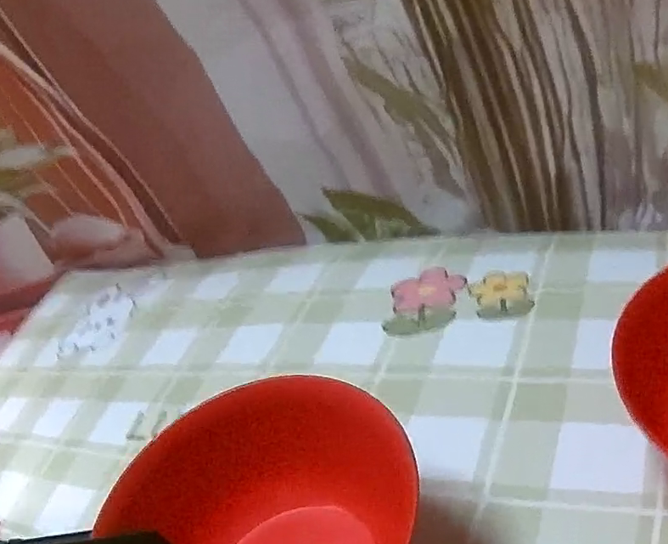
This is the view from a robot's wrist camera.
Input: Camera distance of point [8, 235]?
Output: 576 mm
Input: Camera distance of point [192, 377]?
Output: 370 mm
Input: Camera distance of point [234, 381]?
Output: 353 mm
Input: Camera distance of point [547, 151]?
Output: 380 mm
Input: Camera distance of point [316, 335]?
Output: 359 mm
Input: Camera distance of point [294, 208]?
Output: 485 mm
